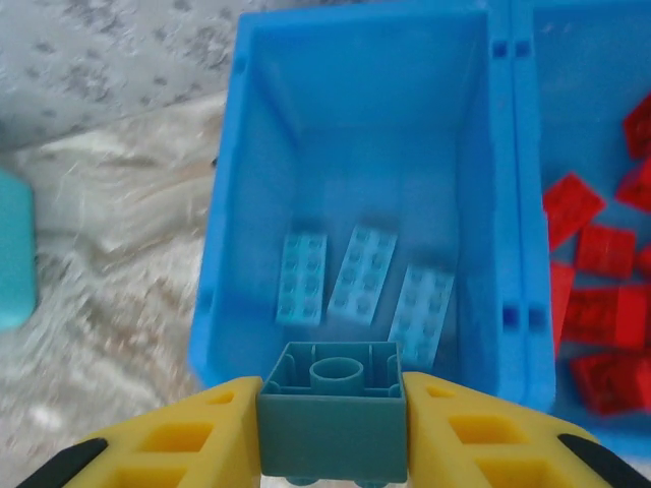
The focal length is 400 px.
- I'm checking: the light blue square lego seen at x=332, y=407 further than 6 cm from the camera?
- Yes
- Estimate depth: point x=581, y=316. Give it in cm.
- 23.9 cm
- Which sits in front relative to the camera, point x=109, y=157 or point x=249, y=321?
- Point x=249, y=321
- Next: depth of point x=142, y=263 minus depth of point x=260, y=204. Give it in cm.
- 8.2 cm
- distance from camera to point x=287, y=62 (cm)?
- 25.4 cm
